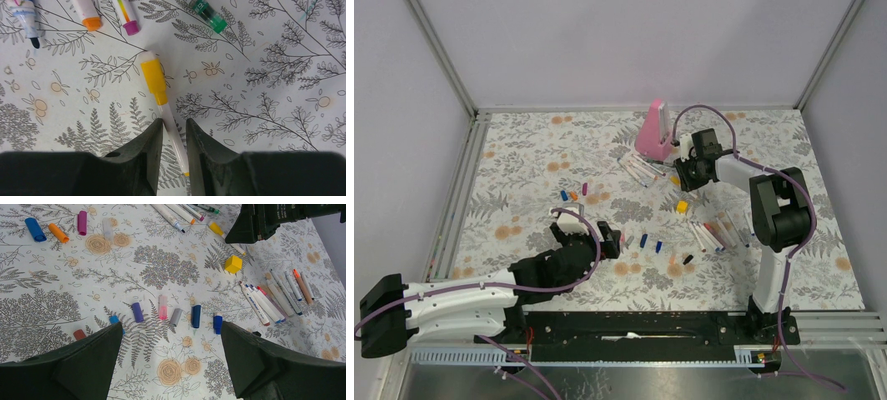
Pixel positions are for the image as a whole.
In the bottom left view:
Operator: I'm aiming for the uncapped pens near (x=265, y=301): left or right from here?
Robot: right
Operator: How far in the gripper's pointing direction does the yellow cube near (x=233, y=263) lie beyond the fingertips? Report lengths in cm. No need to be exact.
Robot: 22
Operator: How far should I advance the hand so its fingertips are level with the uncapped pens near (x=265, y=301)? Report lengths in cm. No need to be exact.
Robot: 17
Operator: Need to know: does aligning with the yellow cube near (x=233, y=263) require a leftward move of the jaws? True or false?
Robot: false
